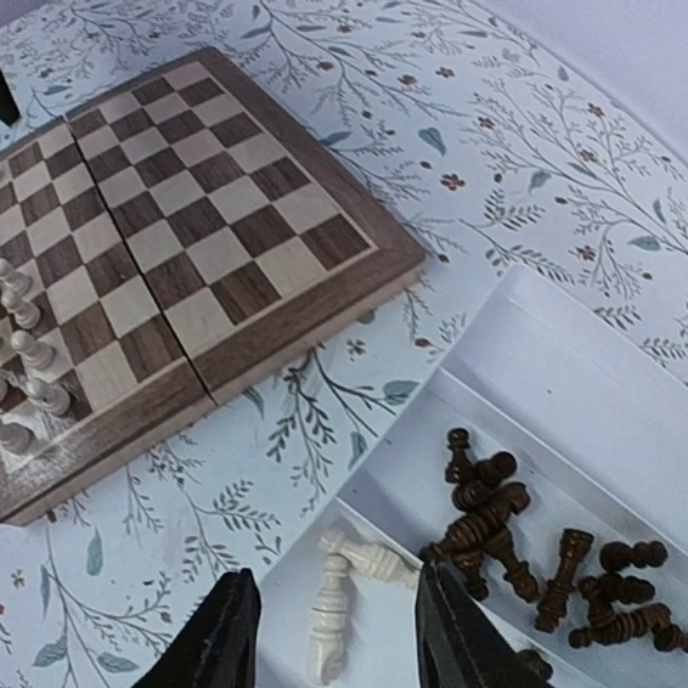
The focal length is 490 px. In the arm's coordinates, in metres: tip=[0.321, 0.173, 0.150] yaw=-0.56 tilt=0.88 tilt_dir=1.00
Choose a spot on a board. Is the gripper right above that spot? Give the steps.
Board: pixel (192, 242)
Where the gripper would land: (332, 570)
Offset right in the image ≈ -0.078 m
Offset up in the image ≈ 0.178 m
Image right, in the arm's axes = (cos(yaw), sin(yaw)) = (cos(-0.56), sin(-0.56)) = (0.847, -0.531)
Image up, in the arm's axes = (-sin(yaw), cos(yaw)) = (0.531, 0.847)
Move = offset right · image right + offset up · image up = -0.078 · (0.847, -0.531) + 0.178 · (0.531, 0.847) = (0.028, 0.192) m
New position = tip + move = (0.321, 0.173) + (0.028, 0.192) = (0.349, 0.365) m
Length of the move = √(0.028² + 0.192²) = 0.194 m
Lined up (within 0.02 m)? 0.194 ≥ 0.02, so no
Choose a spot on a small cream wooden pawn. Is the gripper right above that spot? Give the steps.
Small cream wooden pawn: pixel (12, 436)
Where the gripper would land: (332, 570)
Offset right in the image ≈ -0.165 m
Offset up in the image ≈ 0.056 m
Image right, in the arm's axes = (cos(yaw), sin(yaw)) = (cos(-0.56), sin(-0.56)) = (0.847, -0.531)
Image up, in the arm's axes = (-sin(yaw), cos(yaw)) = (0.531, 0.847)
Move = offset right · image right + offset up · image up = -0.165 · (0.847, -0.531) + 0.056 · (0.531, 0.847) = (-0.110, 0.135) m
New position = tip + move = (0.321, 0.173) + (-0.110, 0.135) = (0.211, 0.308) m
Length of the move = √((-0.110)² + 0.135²) = 0.174 m
Lined up (within 0.02 m)? 0.174 ≥ 0.02, so no
